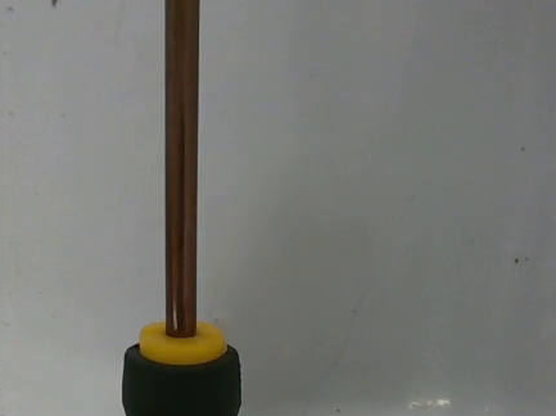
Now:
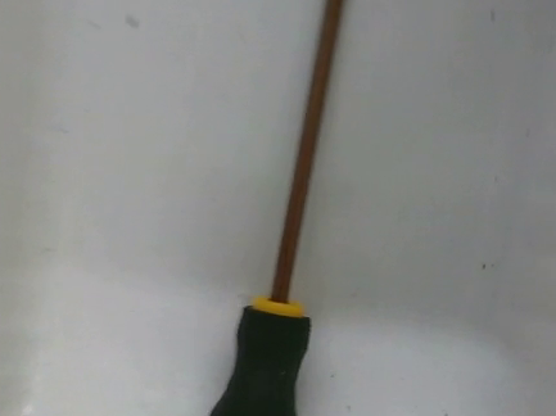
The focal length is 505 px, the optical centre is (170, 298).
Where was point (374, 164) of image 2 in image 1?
[368, 146]
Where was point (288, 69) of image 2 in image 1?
[249, 38]
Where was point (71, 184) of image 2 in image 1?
[7, 205]
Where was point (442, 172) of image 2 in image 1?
[455, 147]
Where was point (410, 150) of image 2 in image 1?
[412, 124]
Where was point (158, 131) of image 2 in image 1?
[101, 132]
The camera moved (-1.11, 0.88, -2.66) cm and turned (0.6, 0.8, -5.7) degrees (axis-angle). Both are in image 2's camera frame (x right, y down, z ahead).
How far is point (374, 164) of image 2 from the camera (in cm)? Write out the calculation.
Match in image 1: (368, 146)
Lens distortion: small
Without the rotation = (368, 146) rotated by (-0.6, -0.8, 5.7) degrees = (373, 172)
Shift in y = 172 - 164 = 8 px, too small to triangulate
Depth by eye ≈ 13.3 cm
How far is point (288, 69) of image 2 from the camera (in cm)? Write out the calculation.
Match in image 1: (249, 38)
Lens distortion: small
Without the rotation = (249, 38) rotated by (-0.6, -0.8, 5.7) degrees = (266, 54)
Shift in x = 266 - 288 = -22 px
Pixels from centre = 266 - 170 = 96 px
Depth = (focal length · move right - pixels from centre · move ahead) / shift = (505 · (-1.11) - 96 · (-2.66)) / (-22) = (-560.55 - (-255.36)) / (-22) = -305.19 / (-22) = 13.9 cm
